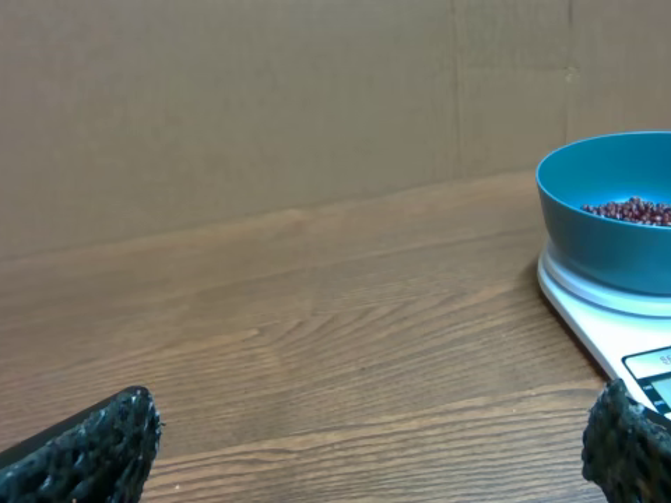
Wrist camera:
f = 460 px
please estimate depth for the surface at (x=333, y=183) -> About 24.4 inches
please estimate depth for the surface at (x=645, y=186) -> About 14.4 inches
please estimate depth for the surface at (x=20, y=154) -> About 23.5 inches
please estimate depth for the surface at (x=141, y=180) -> About 24.2 inches
